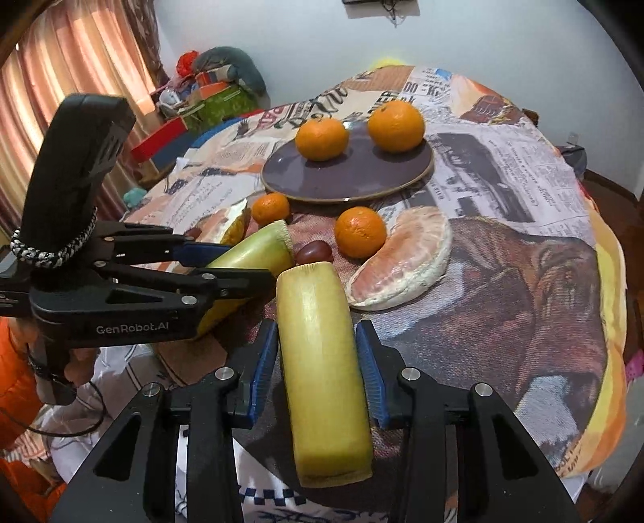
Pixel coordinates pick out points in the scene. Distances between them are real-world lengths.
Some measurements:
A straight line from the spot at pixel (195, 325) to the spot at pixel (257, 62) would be 1.904 m long.
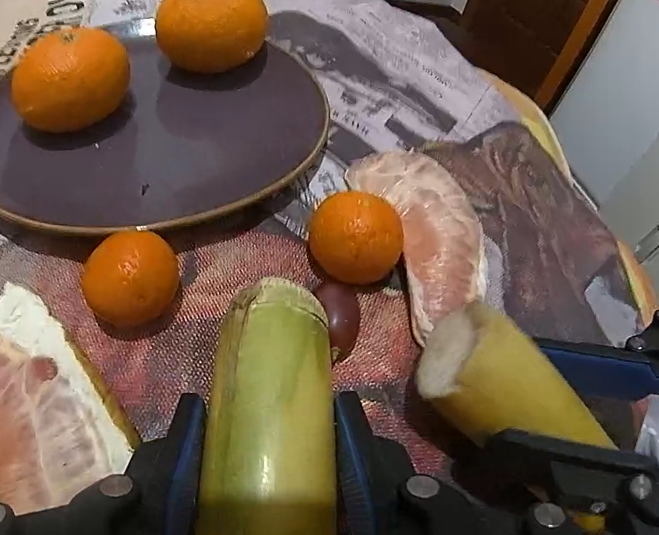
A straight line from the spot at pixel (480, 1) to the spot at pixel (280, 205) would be 2.351 m long.
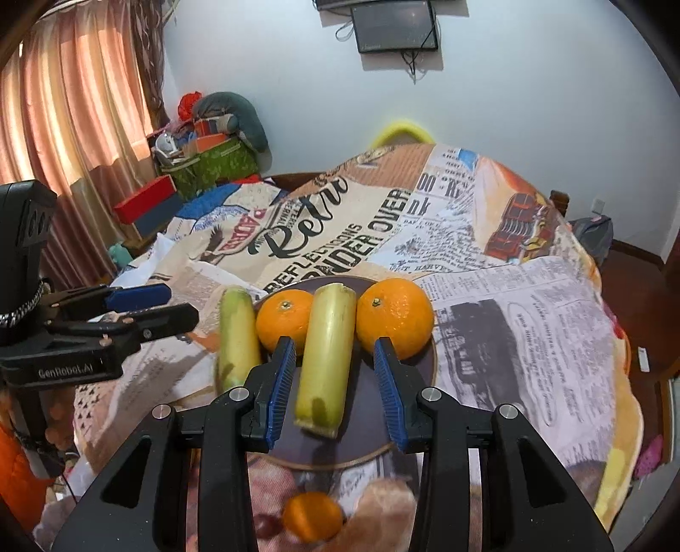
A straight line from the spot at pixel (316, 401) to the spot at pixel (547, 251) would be 0.370 m long.
